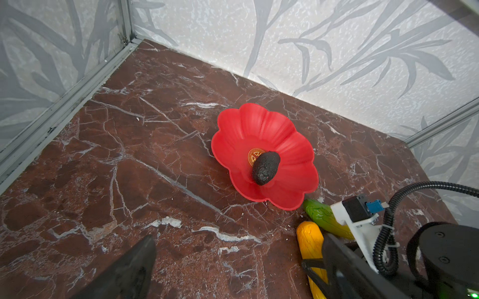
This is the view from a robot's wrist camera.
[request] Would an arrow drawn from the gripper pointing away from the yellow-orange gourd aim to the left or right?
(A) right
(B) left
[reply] (B)
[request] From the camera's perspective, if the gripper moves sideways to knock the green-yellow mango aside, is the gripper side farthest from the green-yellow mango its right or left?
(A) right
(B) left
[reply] (B)
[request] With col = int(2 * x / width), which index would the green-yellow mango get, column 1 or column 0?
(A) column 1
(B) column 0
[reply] (A)
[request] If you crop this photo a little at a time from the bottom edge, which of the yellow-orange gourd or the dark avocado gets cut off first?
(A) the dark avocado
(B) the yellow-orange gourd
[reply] (B)
